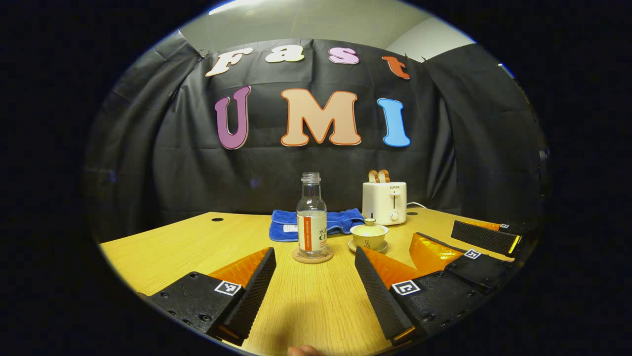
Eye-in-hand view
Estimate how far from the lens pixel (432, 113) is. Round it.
0.63 m.
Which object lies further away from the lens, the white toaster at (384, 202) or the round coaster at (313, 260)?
The white toaster.
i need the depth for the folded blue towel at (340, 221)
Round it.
0.46 m.
